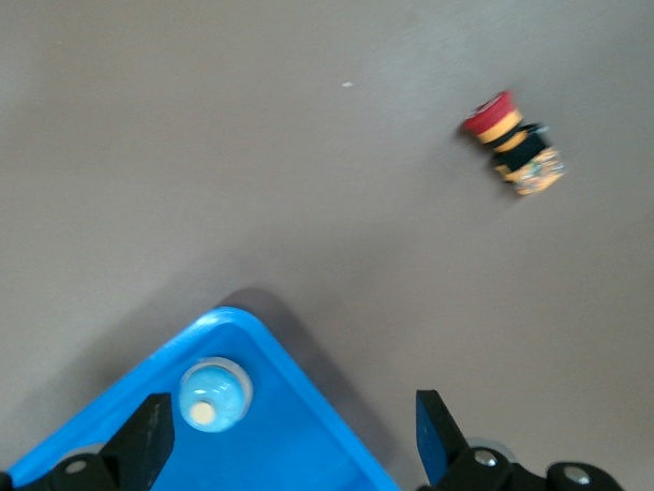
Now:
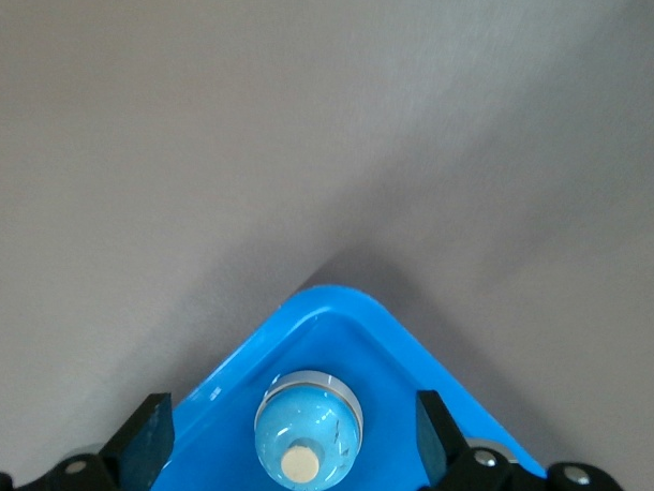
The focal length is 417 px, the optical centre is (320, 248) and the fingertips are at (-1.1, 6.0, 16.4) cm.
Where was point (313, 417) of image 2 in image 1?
[215, 386]
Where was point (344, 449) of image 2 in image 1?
[233, 408]
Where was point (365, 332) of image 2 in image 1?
[254, 341]
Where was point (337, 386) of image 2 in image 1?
[236, 369]
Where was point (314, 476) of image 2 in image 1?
[211, 421]
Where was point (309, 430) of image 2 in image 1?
[211, 393]
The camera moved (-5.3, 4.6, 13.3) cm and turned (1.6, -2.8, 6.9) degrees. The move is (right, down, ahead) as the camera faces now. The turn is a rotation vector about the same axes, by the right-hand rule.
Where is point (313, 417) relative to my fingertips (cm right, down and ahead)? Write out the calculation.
Same point in image 1: (215, 386)
Lens distortion: small
Corrected for the turn = (215, 386) rotated by (-1.6, 2.8, -6.9) degrees = (253, 408)
Parallax in x = 253 − 313 = -60 px
Pixels from centre = 253 − 320 = -67 px
Depth = (focal length × move right − pixels from centre × move ahead) / parallax = (417 × (-5.3) − (-67) × 13.3) / (-60) = (-2210.1 − (-891.1)) / (-60) = -1319 / (-60) = 22.0 cm
Right of the camera = (x − centre x) × depth / focal length = (313 − 320) × 22.0 / 417 = -0.4 cm
Down from the camera = (y − centre y) × depth / focal length = (417 − 248) × 22.0 / 417 = 8.9 cm
Offset = (right, down, depth) − fingertips = (-0.4, 8.9, 22.0) − (-1.1, 6.0, 16.4) = (0.7, 2.9, 5.6) cm
Would the fingertips close on that exact spot? no
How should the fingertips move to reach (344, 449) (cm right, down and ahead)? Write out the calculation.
Same point in image 1: (233, 408)
Lens distortion: small
Corrected for the turn = (233, 408) rotated by (-1.6, 2.8, -6.9) degrees = (274, 428)
Parallax in x = 274 − 344 = -70 px
Pixels from centre = 274 − 320 = -46 px
Depth = (focal length × move right − pixels from centre × move ahead) / parallax = (417 × (-5.3) − (-46) × 13.3) / (-70) = (-2210.1 − (-611.8)) / (-70) = -1598.3 / (-70) = 22.8 cm
Right of the camera ≈ 1.3 cm
Down from the camera ≈ 11.2 cm
Offset = (right, down, depth) − fingertips = (1.3, 11.2, 22.8) − (-1.1, 6.0, 16.4) = (2.4, 5.2, 6.4) cm
Would the fingertips close on that exact spot? no
